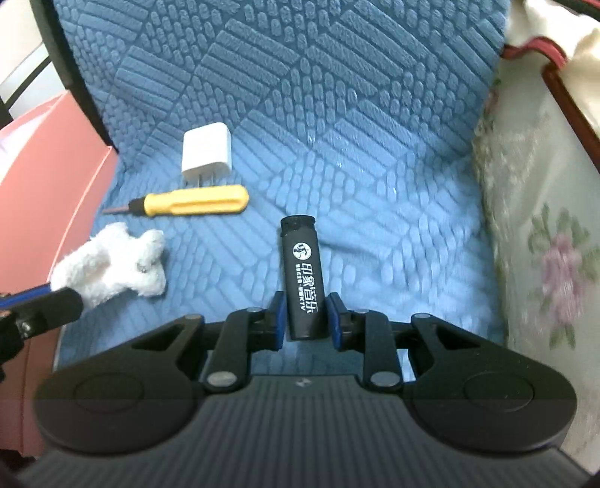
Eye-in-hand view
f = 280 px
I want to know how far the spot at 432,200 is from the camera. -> around 200 millimetres
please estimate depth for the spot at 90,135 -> around 203 millimetres
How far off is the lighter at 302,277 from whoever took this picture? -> around 153 millimetres
